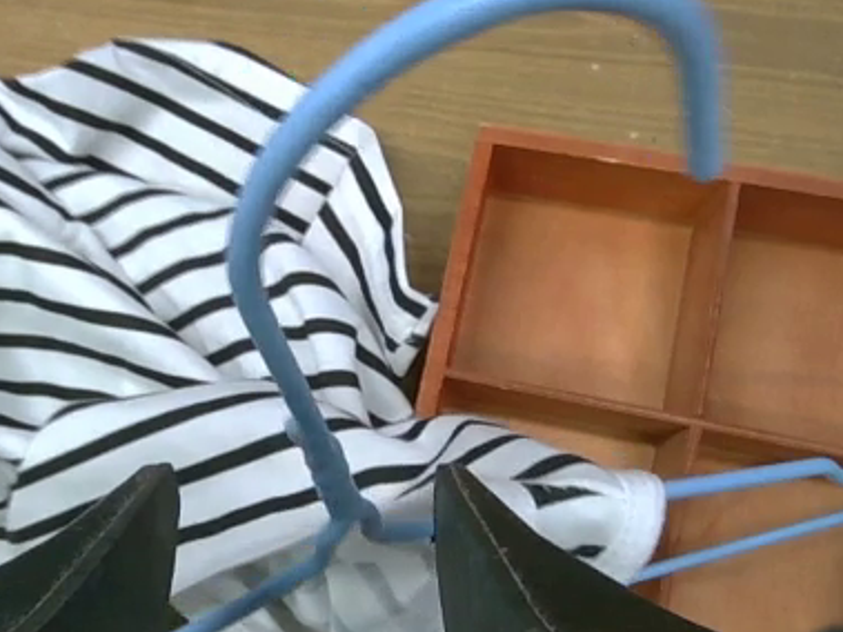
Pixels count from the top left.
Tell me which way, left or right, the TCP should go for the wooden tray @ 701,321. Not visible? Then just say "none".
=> Right
